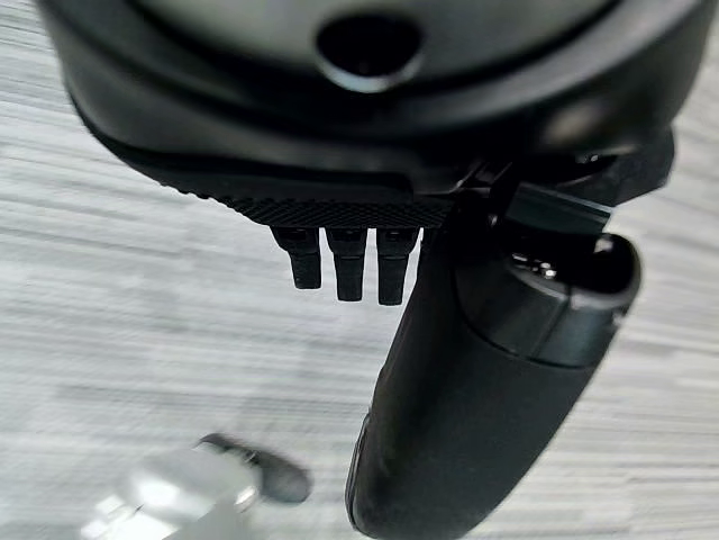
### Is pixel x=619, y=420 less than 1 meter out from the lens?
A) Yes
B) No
A) Yes

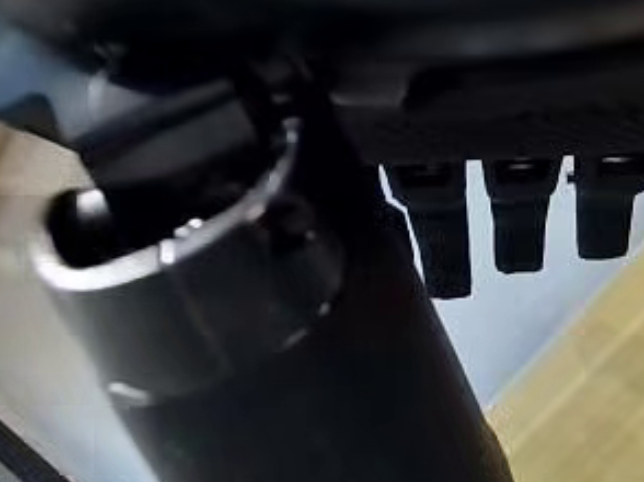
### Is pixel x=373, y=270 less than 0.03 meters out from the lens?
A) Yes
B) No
B) No

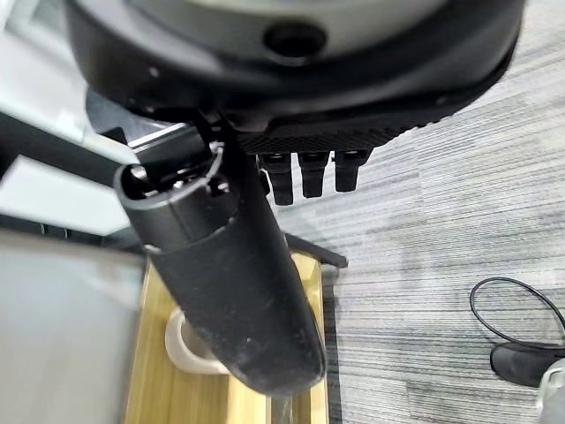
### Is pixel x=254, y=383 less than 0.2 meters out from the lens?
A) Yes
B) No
A) Yes

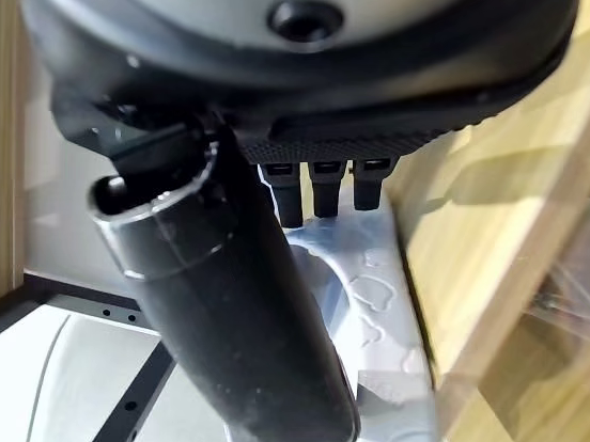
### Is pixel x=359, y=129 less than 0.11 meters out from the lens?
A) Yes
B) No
A) Yes

